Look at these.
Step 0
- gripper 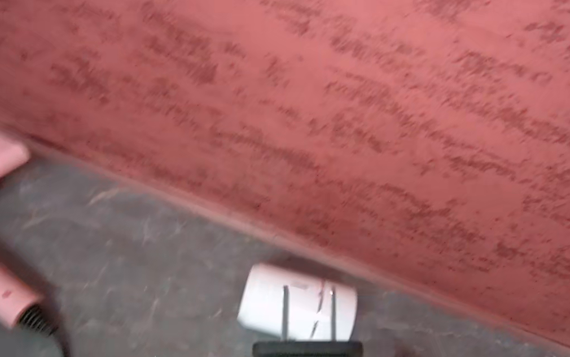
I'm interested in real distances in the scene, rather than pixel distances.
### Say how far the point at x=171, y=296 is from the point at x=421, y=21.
That's roughly 14.0 inches.

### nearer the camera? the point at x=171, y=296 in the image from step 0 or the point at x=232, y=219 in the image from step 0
The point at x=171, y=296 in the image from step 0 is nearer.

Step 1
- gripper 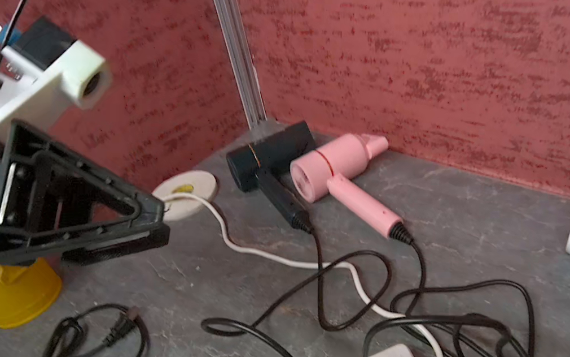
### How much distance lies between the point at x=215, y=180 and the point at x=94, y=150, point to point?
I'd say 8.5 inches.

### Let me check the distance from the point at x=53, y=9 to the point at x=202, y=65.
The distance is about 10.6 inches.

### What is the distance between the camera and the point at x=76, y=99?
Estimated at 10.5 inches.

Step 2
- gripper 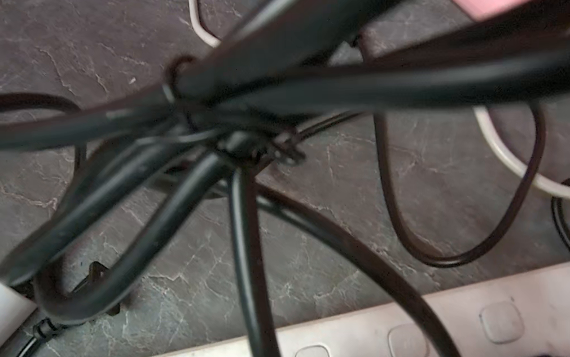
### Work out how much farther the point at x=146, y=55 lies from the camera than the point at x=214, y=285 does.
Close to 4.1 inches.

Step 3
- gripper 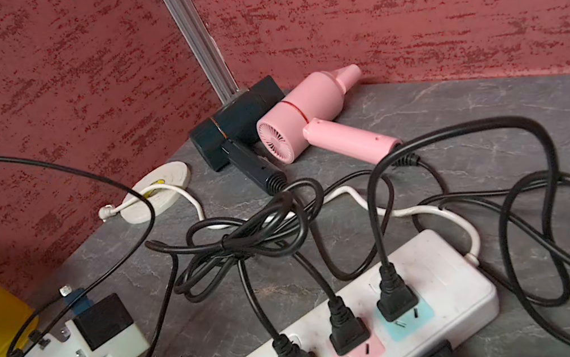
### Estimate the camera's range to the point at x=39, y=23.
Somewhere near 25.0 inches.

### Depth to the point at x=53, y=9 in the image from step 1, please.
The point at x=53, y=9 in the image from step 1 sits about 25.0 inches away.

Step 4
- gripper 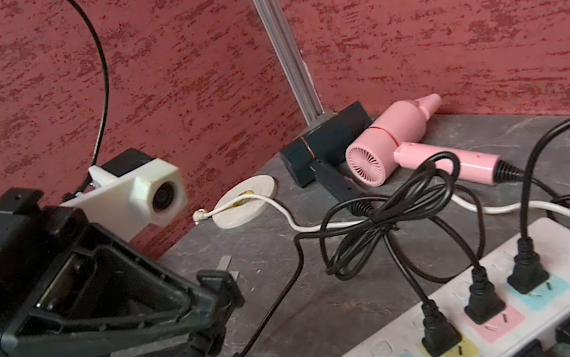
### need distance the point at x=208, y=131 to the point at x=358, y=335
Around 20.6 inches, point to point.

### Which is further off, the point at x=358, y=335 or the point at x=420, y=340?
That's the point at x=358, y=335.

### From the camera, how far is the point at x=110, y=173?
9.8 inches.

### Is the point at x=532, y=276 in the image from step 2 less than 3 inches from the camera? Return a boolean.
False

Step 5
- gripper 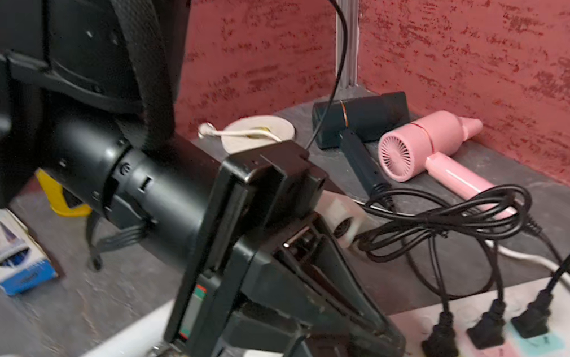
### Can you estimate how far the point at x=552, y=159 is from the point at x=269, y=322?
My estimate is 21.8 inches.

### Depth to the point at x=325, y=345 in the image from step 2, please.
Roughly 6.3 inches from the viewpoint.

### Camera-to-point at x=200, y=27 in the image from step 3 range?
The camera is 31.4 inches from the point at x=200, y=27 in the image from step 3.

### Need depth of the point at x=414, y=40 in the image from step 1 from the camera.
22.8 inches.

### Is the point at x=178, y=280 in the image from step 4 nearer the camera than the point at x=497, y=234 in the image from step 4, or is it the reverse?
Closer: the point at x=178, y=280 in the image from step 4

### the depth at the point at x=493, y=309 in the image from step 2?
Somewhere near 6.1 inches.

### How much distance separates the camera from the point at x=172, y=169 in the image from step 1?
It's 32.7 inches away.

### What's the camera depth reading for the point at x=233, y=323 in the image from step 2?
It's 8.0 inches away.

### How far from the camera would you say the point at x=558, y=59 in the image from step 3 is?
Approximately 17.1 inches.

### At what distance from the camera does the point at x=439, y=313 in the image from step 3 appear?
Close to 9.8 inches.

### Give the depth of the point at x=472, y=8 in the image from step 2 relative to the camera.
I'd estimate 10.4 inches.

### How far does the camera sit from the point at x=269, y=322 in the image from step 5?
Estimated at 6.4 inches.

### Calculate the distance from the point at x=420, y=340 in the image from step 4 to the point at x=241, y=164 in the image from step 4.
Around 23.2 inches.

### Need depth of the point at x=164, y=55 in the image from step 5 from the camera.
The depth is 6.7 inches.

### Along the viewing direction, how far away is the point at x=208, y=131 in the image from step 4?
Roughly 30.4 inches from the viewpoint.

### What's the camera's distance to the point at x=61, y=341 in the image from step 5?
Approximately 14.6 inches.

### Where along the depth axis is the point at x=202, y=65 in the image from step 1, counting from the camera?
32.8 inches, roughly.

